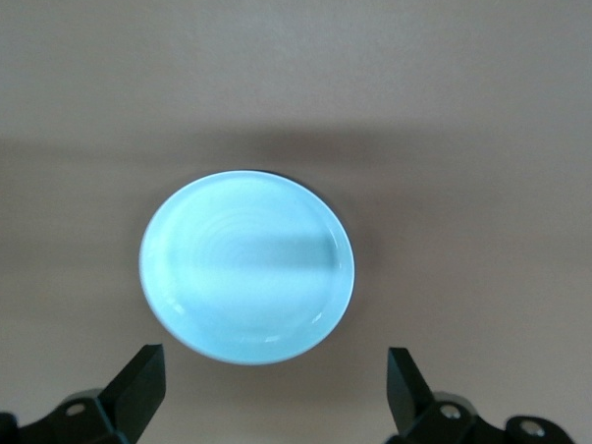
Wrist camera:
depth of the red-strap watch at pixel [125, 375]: red-strap watch not found
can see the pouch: no
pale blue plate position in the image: [245, 266]
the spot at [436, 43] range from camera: 28.3 cm
